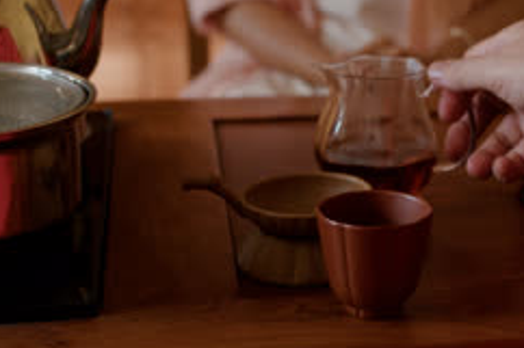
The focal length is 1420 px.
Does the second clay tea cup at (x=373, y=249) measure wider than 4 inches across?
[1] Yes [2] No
[2]
